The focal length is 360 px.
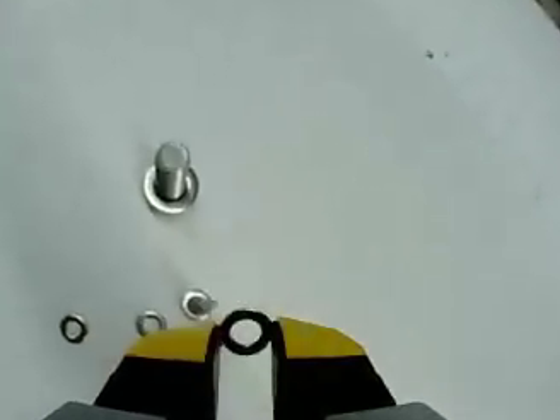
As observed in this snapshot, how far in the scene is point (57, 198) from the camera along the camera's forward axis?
0.213m

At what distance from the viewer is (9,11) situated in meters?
0.227

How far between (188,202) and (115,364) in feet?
0.391

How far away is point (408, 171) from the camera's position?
12.23 inches

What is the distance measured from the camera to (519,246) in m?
0.342

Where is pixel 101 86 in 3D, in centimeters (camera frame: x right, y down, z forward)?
(-13.7, -9.4, 24.2)

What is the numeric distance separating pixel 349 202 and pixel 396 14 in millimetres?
258

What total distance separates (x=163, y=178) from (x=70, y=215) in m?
0.081

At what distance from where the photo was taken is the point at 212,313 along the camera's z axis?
230 millimetres

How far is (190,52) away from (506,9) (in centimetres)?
61.5

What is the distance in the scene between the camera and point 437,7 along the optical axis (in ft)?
1.356

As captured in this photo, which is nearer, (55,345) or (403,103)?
(55,345)

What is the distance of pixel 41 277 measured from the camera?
0.198m

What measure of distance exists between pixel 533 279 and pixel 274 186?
32.7cm

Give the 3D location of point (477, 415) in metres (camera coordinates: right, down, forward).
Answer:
(0.199, 0.208, 0.275)

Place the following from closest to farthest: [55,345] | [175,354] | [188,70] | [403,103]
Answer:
1. [175,354]
2. [55,345]
3. [188,70]
4. [403,103]

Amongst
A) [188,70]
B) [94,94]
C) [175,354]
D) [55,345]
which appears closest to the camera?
[175,354]

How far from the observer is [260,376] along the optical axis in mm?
229

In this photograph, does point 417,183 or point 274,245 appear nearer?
point 274,245

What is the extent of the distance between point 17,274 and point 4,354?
0.193ft

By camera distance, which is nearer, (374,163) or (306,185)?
(306,185)

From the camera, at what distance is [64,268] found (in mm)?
204

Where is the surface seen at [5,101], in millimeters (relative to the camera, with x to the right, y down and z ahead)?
(-212, -79, 212)
